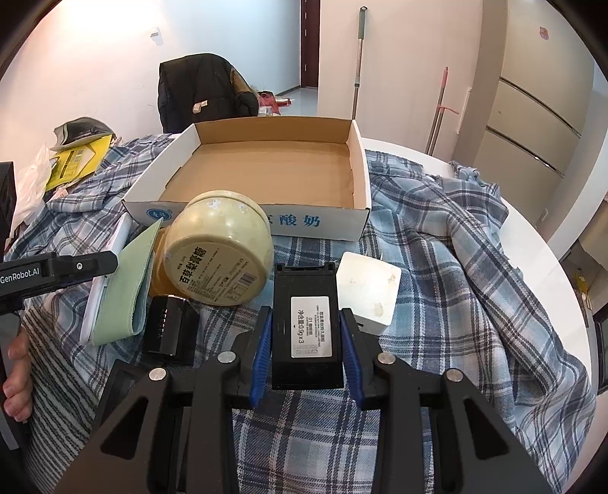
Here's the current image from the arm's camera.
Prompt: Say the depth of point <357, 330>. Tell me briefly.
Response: Seen from the camera, point <357, 330> lies at a depth of 97 millimeters.

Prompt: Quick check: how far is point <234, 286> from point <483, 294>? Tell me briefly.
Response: Taking depth into account, point <234, 286> and point <483, 294> are 191 millimeters apart.

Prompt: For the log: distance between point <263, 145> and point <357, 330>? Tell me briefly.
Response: distance from point <263, 145> to point <357, 330> is roughly 293 millimeters

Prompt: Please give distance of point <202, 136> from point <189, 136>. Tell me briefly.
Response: The Euclidean distance from point <202, 136> to point <189, 136> measures 28 millimeters.

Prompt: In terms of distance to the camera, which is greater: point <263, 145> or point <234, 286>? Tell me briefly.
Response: Between point <263, 145> and point <234, 286>, the greater distance from the camera belongs to point <263, 145>.

